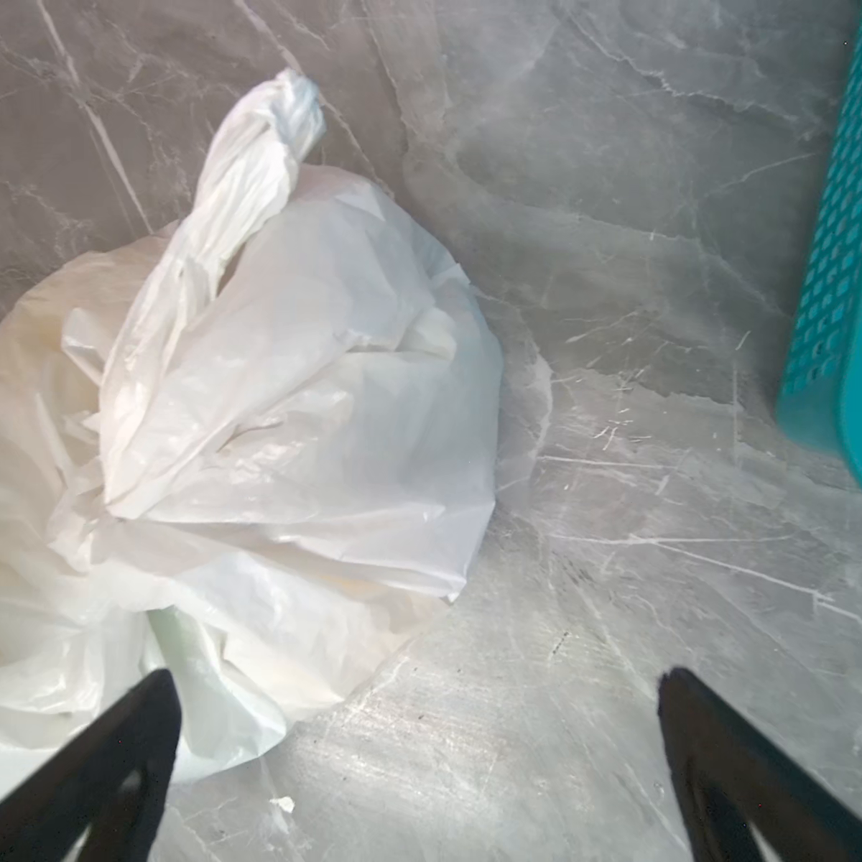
Side offset from my fingertips to the plastic bag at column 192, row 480?
7.4 centimetres left
How far away does the plastic bag sit from the point where this was shot?
15.4 centimetres
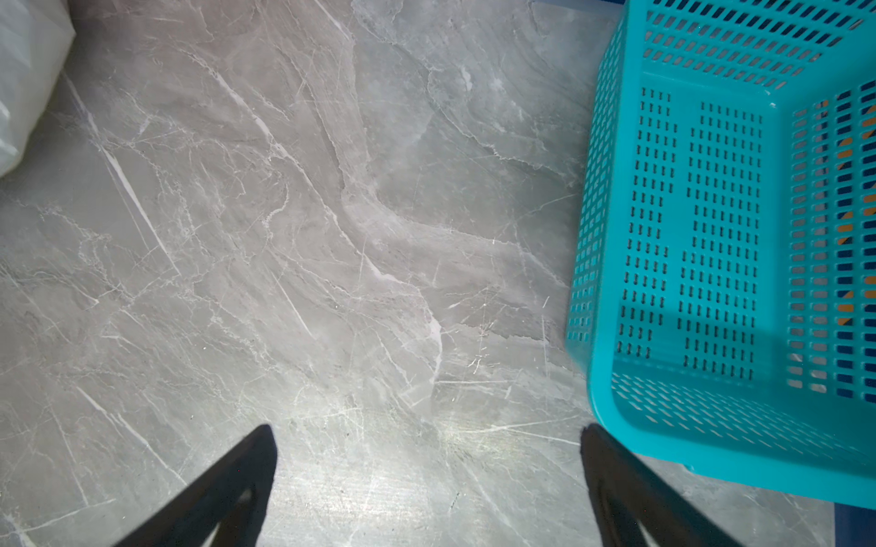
Side offset from my fingertips to the teal basket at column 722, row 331?
27.6 centimetres right
How far away does the teal basket sit from the point where this was shot?
29.0 centimetres
